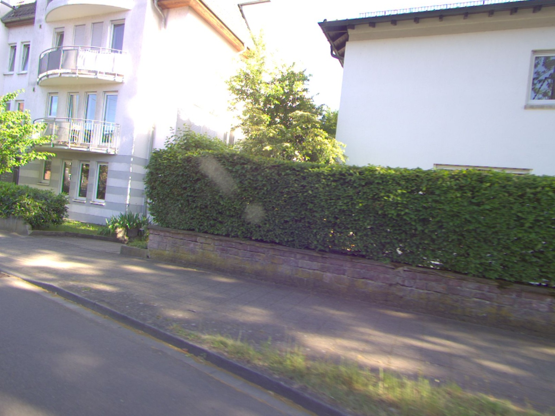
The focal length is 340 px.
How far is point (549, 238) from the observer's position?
4.49 metres

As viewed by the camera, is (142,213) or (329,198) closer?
(329,198)

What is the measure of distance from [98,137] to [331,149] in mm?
10265

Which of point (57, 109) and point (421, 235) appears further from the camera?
point (57, 109)

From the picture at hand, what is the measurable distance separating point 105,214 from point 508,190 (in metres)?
13.7

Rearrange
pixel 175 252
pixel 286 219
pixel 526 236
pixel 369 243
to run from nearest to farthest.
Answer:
pixel 526 236 < pixel 369 243 < pixel 286 219 < pixel 175 252

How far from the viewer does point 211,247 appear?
22.5ft

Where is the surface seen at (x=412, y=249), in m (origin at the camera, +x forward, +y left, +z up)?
(5.34, -2.17, -0.64)

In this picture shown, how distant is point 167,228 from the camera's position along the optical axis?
7.41 m

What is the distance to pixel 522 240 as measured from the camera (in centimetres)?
462

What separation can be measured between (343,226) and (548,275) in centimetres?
296

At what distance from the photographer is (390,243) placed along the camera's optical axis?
549 centimetres

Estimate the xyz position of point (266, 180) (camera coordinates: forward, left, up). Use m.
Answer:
(6.32, 0.19, 0.49)

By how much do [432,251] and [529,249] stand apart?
4.66ft

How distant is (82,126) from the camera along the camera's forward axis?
14811mm

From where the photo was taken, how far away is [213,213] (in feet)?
22.3

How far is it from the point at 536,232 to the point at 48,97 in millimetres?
18449

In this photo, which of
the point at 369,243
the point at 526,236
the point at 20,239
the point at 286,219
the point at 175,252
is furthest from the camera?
the point at 20,239

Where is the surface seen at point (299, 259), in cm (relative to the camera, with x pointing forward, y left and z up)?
(608, -39, -88)

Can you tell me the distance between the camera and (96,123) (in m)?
14.4

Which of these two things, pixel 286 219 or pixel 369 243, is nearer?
pixel 369 243

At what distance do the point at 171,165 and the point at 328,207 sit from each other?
3452 millimetres

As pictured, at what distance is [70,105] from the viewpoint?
15.4m
